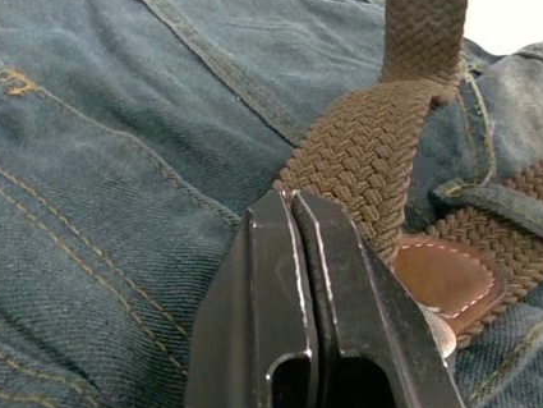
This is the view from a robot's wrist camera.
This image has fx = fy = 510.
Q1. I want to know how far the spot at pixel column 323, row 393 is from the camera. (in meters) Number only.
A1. 0.062

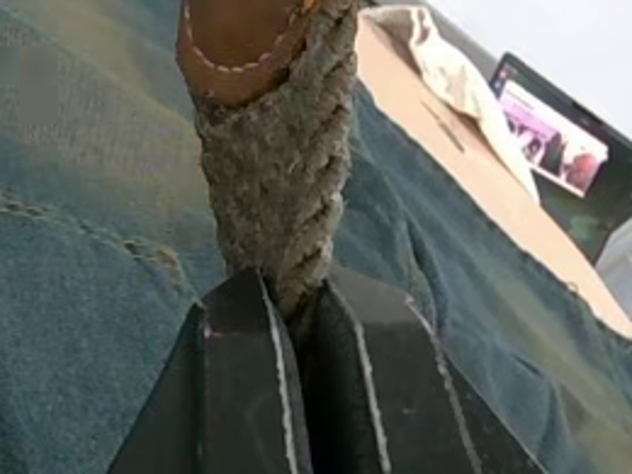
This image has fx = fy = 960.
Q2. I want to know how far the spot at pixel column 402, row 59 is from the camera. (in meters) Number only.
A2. 0.696

